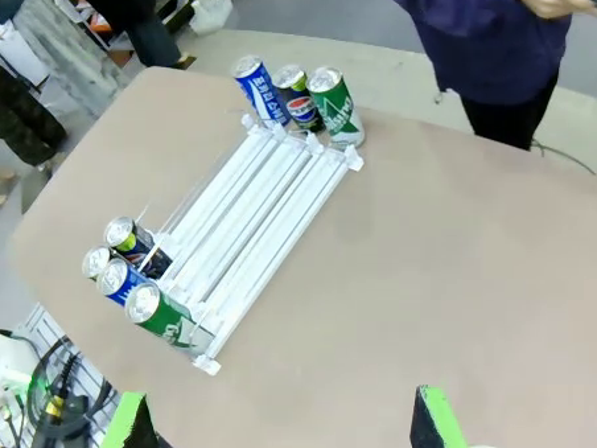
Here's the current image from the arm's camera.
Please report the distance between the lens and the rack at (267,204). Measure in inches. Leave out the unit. 29
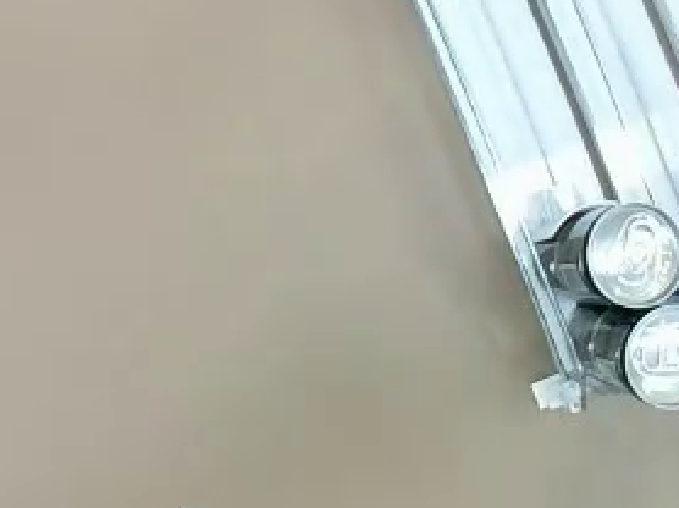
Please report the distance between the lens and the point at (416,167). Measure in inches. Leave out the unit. 21
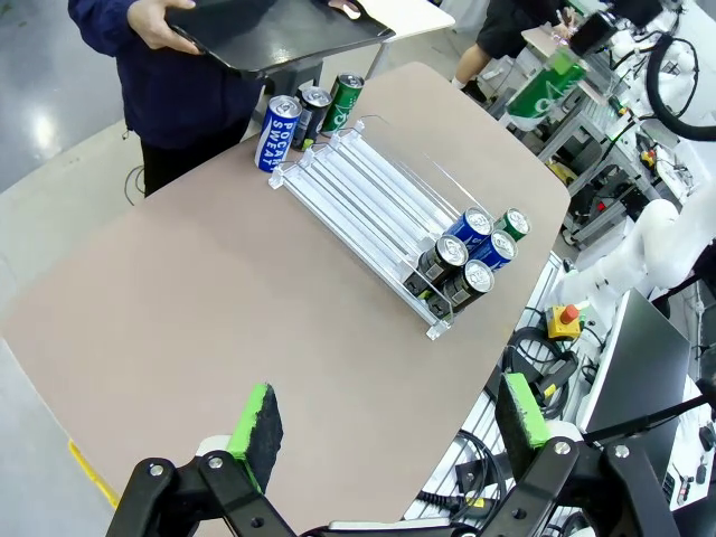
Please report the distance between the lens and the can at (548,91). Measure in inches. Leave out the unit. 17
